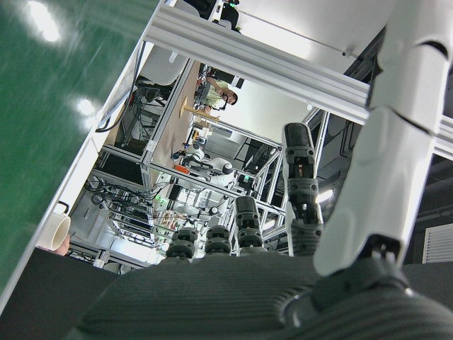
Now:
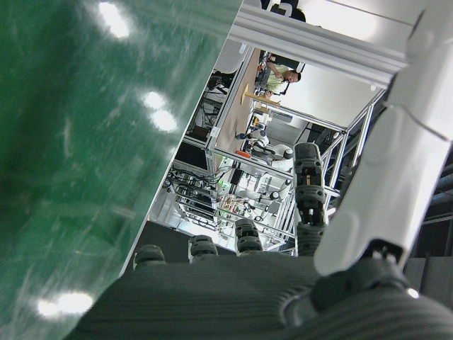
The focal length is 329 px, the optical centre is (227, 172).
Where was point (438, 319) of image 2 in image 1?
on the gripper
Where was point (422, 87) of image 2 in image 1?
moved
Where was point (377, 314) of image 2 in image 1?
on the gripper
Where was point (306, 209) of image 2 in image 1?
moved
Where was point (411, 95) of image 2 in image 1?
moved
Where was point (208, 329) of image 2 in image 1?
on the gripper
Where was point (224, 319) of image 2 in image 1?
on the gripper
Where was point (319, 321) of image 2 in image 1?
on the gripper
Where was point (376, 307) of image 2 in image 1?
on the gripper
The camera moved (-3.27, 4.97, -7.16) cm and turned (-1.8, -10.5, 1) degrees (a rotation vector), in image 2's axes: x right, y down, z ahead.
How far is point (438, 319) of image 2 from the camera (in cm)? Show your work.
Match in image 1: it moves with the camera, so can't triangulate
Depth by eye ≈ 6.5 cm
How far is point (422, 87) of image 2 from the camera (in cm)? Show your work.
Match in image 1: it moved, so can't triangulate
Depth by eye ≈ 7.2 cm
